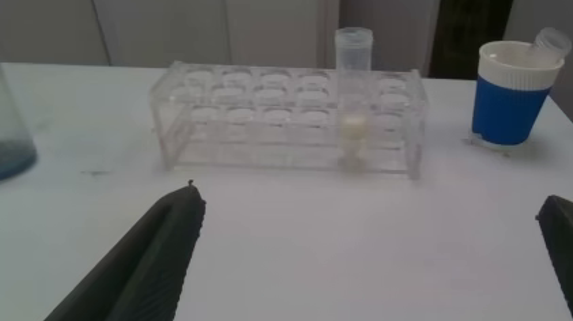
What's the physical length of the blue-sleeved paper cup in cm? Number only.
10.4

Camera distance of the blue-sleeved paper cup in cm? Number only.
40.4

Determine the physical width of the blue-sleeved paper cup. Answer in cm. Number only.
6.3

